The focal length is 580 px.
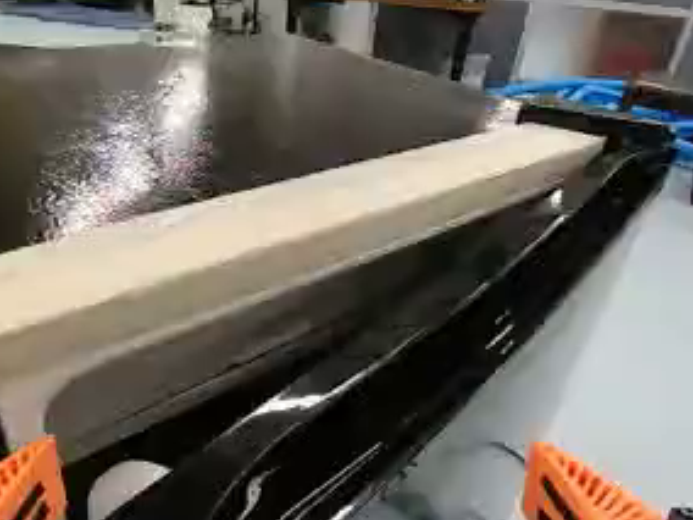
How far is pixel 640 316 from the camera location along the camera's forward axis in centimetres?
190.1

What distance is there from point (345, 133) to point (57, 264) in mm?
216

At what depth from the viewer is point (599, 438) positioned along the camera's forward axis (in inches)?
53.05

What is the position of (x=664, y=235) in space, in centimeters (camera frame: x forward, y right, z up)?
(251.3, 128.8, 8.2)

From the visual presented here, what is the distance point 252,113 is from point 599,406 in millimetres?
1345

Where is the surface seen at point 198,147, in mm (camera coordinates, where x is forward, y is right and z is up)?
(325, -82, 60)

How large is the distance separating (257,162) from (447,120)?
16.5 cm

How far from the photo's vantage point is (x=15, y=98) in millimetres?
364

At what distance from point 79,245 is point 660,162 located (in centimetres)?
38.8

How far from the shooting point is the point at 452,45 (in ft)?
10.854

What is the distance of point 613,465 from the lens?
128.1 centimetres

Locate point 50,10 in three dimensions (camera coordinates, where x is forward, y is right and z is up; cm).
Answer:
(493.4, -247.4, 205.4)

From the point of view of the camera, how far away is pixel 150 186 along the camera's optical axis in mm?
272

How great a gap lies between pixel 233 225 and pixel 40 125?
0.162 meters

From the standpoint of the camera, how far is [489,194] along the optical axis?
1.129 ft

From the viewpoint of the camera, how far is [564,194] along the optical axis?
1.254 feet

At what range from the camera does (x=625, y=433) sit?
1.378 m
